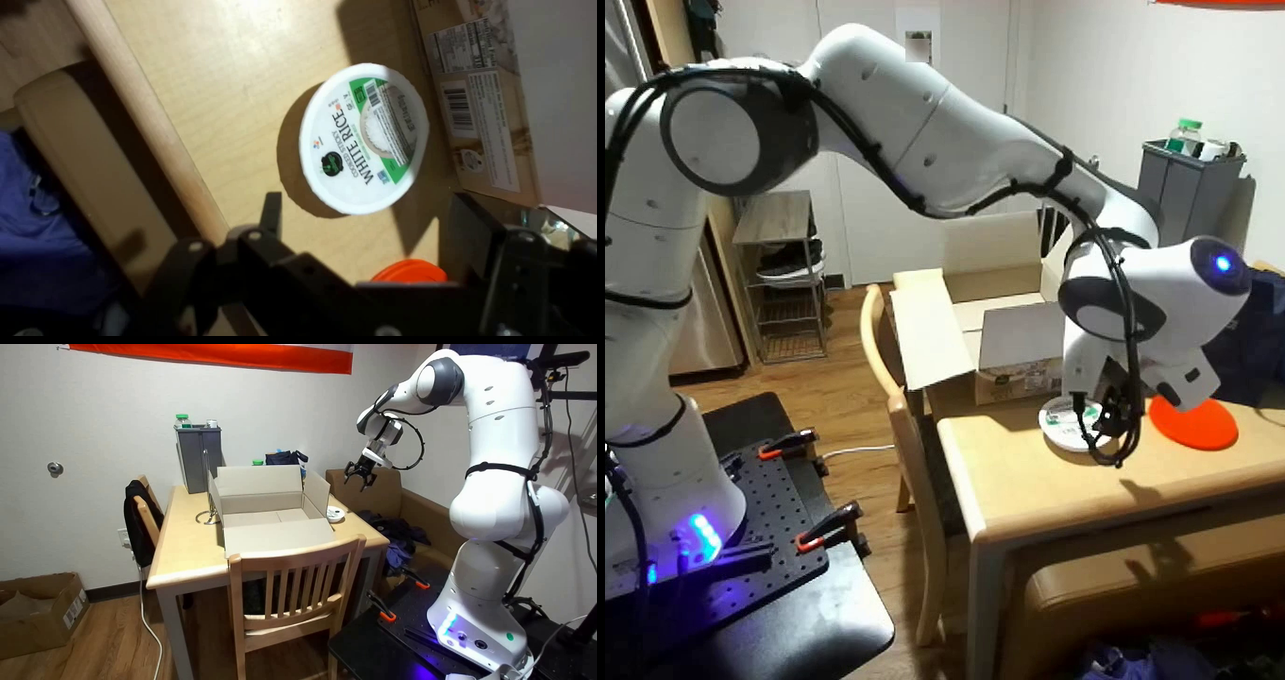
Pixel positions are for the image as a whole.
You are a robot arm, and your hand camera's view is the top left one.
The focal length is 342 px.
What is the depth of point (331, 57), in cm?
31.6
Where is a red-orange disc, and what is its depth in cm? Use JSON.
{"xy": [410, 271], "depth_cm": 38.9}
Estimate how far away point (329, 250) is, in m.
0.357
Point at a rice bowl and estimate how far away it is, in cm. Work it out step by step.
Location: (355, 141)
Endpoints: (344, 213), (381, 65)
Span in the image = √((381 - 344)² + (213 - 65)²) = 153 px
Real span ≈ 13.9 cm
Depth = focal length × real span / span in the image = 342 × 13.9 / 153 = 31.1 cm
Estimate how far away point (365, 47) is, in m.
0.326
